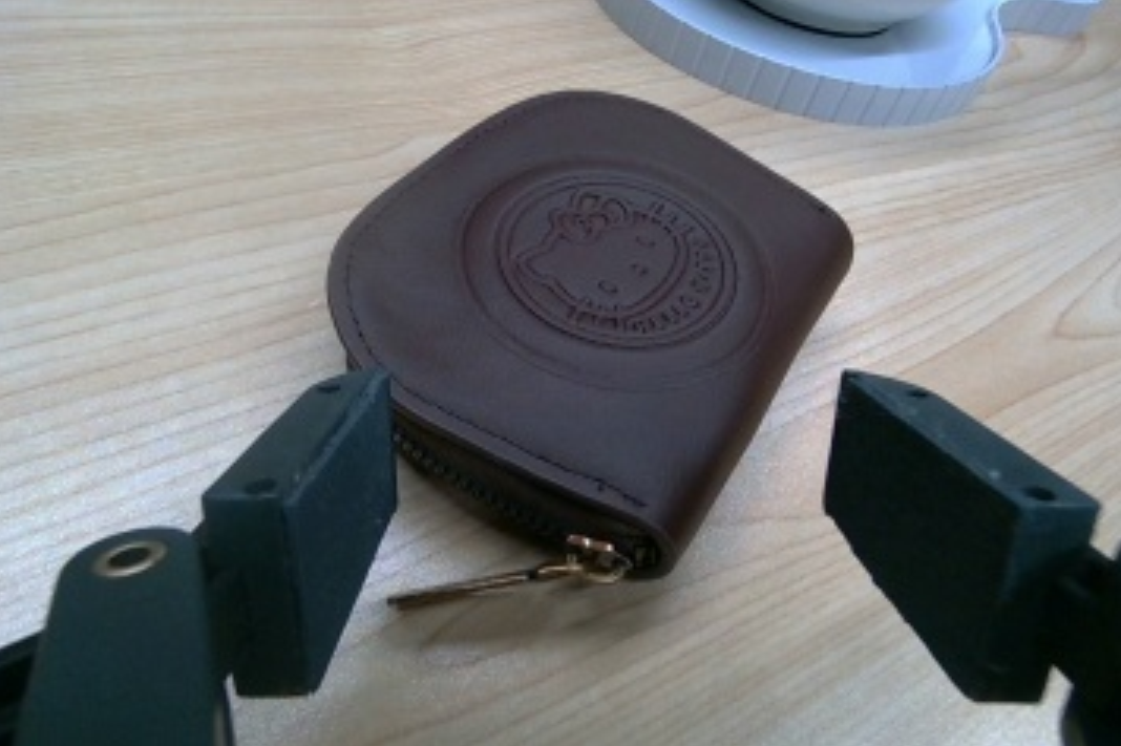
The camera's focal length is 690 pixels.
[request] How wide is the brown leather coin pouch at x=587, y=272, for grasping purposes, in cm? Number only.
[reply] 8.7
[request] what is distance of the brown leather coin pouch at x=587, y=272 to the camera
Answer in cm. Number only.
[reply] 13.6
